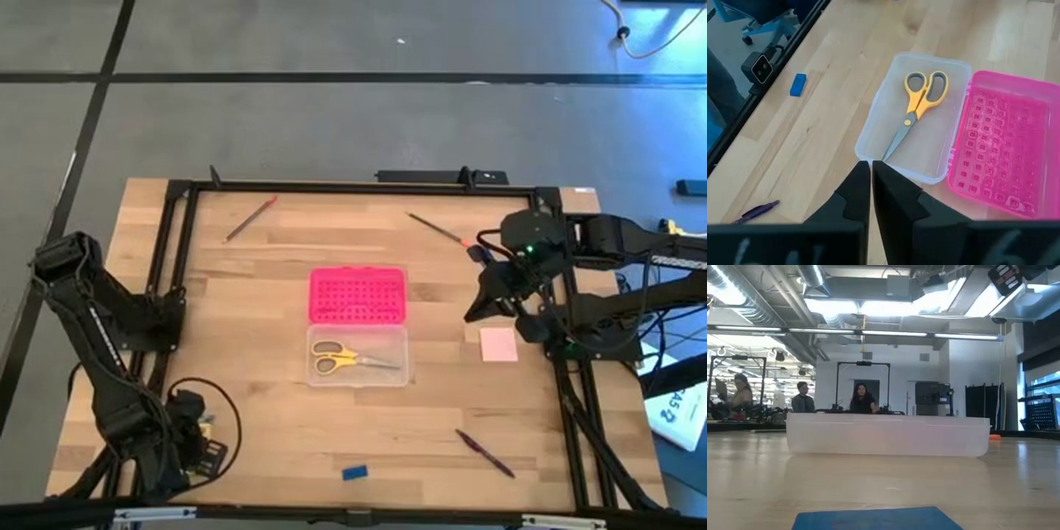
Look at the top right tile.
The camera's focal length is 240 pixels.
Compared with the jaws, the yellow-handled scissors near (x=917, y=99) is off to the right.
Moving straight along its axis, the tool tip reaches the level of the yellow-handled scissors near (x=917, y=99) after 30 cm.
